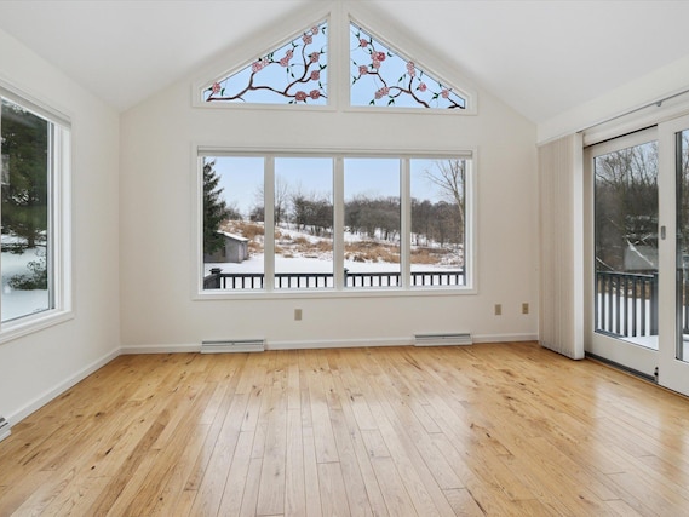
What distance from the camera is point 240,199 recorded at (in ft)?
14.4

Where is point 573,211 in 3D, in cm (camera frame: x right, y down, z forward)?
(223, -46, 407)

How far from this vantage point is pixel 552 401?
296 cm

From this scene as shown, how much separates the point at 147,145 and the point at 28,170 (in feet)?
4.62

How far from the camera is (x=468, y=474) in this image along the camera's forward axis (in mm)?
2002

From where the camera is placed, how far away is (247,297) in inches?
169

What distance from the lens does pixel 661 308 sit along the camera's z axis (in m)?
3.20

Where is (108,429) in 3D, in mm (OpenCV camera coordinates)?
(-1442, 1042, 2457)

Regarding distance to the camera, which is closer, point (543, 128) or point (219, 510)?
point (219, 510)

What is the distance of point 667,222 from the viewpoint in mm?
3147

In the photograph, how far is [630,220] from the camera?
364cm

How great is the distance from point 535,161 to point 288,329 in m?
3.34

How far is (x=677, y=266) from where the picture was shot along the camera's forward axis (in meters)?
3.09

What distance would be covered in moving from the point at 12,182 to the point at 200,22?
1.99m

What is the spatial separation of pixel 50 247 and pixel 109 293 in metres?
0.89

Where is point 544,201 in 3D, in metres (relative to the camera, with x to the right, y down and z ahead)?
(2.13, -0.61, 4.46)

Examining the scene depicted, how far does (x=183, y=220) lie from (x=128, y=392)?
71.2 inches

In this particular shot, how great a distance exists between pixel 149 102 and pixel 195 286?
1.95 metres

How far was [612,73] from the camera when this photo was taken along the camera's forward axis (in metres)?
3.44

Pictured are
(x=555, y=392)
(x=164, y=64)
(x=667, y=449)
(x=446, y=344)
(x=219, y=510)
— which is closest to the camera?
(x=219, y=510)

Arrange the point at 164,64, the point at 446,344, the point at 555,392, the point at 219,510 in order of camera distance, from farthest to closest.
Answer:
the point at 446,344 → the point at 164,64 → the point at 555,392 → the point at 219,510

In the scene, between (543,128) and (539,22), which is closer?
(539,22)

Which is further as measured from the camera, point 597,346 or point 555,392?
point 597,346
